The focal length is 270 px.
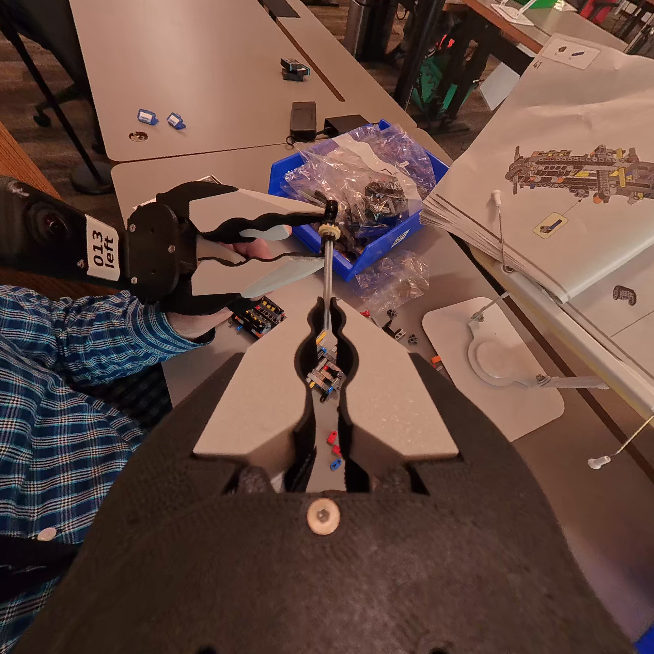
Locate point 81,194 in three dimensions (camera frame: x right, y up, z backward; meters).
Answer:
(-1.281, 0.692, -1.434)

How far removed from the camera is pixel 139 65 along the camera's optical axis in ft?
2.256

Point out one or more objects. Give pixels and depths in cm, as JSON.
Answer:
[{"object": "partly built black assembly", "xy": [258, 316], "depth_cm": 39.8}, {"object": "white stand", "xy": [495, 389], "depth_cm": 43.3}, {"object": "tan bush", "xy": [329, 232], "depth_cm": 15.6}, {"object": "open instruction booklet", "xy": [566, 141], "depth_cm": 28.9}, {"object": "long grey axle", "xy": [328, 269], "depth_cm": 15.4}, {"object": "blue bin", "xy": [382, 244], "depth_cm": 43.8}]

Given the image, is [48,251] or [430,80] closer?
[48,251]

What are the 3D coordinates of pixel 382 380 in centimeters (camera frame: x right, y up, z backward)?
(1.7, -1.6, -8.3)

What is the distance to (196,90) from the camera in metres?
0.677

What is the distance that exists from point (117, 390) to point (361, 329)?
0.453 m

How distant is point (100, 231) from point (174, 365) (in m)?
0.225

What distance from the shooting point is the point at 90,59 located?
0.668 m

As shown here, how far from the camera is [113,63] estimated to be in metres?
0.675

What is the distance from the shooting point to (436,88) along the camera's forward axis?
6.883ft

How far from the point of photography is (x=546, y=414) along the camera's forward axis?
427 millimetres

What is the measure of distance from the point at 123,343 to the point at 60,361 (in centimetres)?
8.2

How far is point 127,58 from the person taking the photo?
2.275ft

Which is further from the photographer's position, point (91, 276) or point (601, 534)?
point (601, 534)

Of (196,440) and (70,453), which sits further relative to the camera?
(70,453)

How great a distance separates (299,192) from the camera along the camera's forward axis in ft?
1.499

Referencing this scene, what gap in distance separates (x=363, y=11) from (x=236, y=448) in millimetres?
3641
